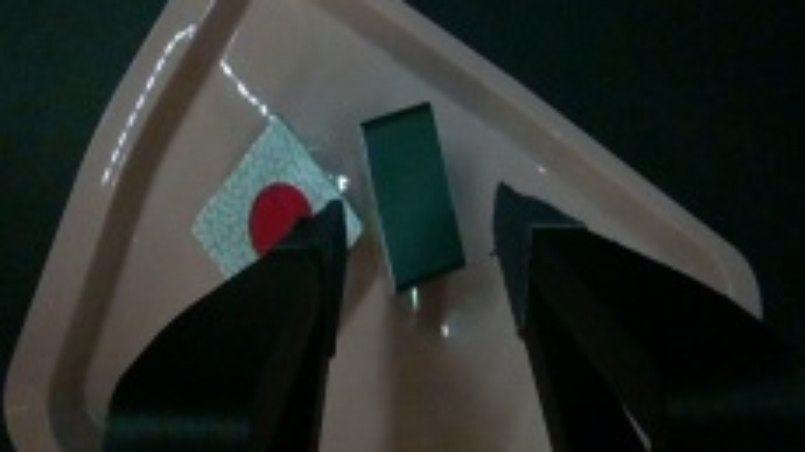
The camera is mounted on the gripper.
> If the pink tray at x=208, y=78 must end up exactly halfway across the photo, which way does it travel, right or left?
right
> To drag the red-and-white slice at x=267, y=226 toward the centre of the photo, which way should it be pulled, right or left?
right
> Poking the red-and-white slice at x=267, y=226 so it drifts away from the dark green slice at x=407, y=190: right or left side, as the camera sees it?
right
